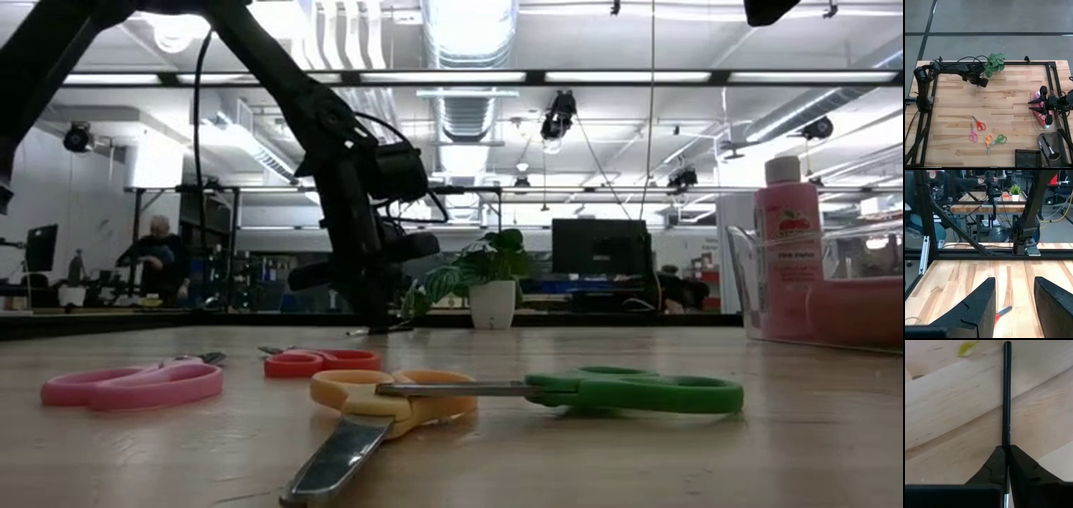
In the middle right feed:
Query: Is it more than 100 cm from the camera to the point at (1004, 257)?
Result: No.
